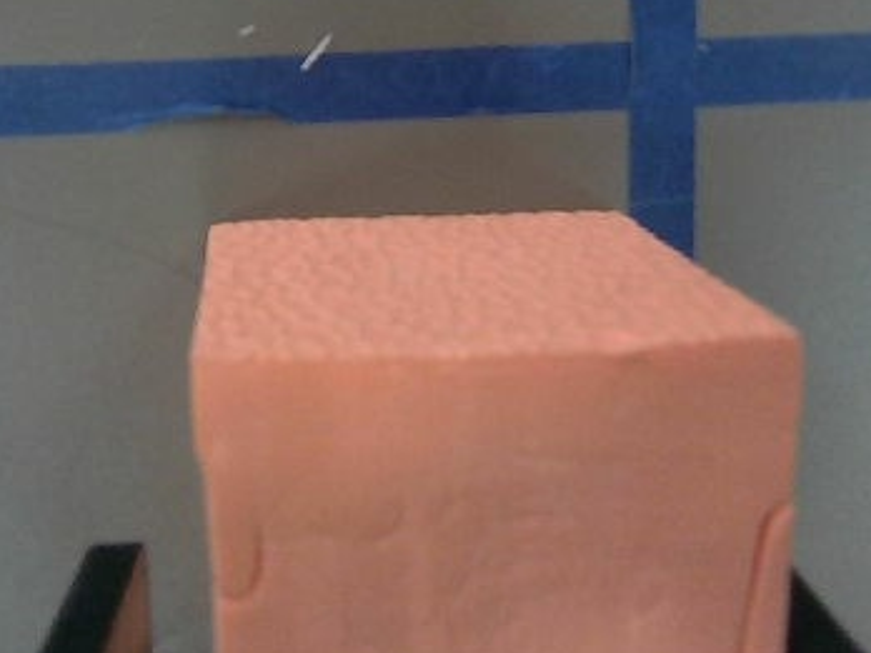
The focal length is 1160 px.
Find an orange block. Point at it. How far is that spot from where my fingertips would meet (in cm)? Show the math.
Where the fingertips would meet: pixel (424, 587), depth ~ 16.0 cm
Orange block: pixel (496, 494), depth ~ 11.0 cm
Forward = object depth - fingertip depth = 11.0 - 16.0 = -5.0 cm
Right of the fingertips ~ 0.3 cm
Down from the fingertips ~ -2.7 cm
Straight-line distance = sqrt(forward**2 + right**2 + down**2) = sqrt((-5.0)**2 + 0.3**2 + (-2.7)**2) = 5.7 cm
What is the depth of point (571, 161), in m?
0.166
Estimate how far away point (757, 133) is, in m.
0.167
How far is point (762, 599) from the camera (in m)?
0.114
